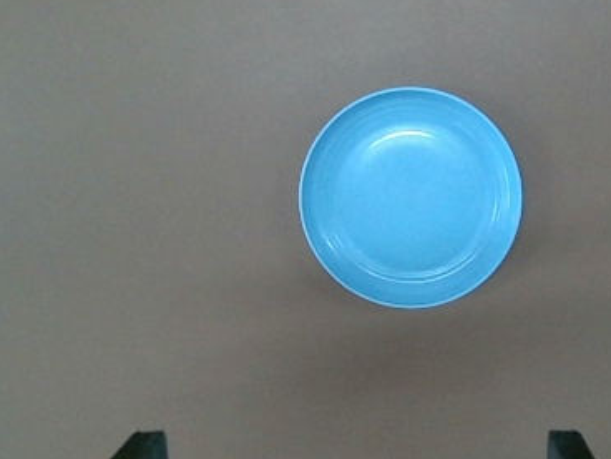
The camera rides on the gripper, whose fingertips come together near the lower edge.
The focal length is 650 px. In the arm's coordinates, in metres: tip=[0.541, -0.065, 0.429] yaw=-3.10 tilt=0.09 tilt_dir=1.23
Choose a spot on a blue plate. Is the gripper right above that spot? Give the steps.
Blue plate: at (410, 197)
Going straight down, the gripper lands at: (404, 189)
Gap right in the image ~ 0.006 m
Gap up in the image ~ -0.007 m
Image right, in the arm's axes = (cos(yaw), sin(yaw)) = (cos(-3.10), sin(-3.10)) = (-0.999, -0.042)
Image up, in the arm's axes = (-sin(yaw), cos(yaw)) = (0.042, -0.999)
Move = gap right * image right + gap up * image up = 0.006 * (-0.999, -0.042) + (-0.007) * (0.042, -0.999) = (-0.006, 0.007) m
Target = tip + move = (0.541, -0.065) + (-0.006, 0.007) = (0.535, -0.058) m
Distance to move = sqrt((-0.006)**2 + 0.007**2) = 0.009 m
Lined up (within 0.02 m)? 0.009 < 0.02, so yes
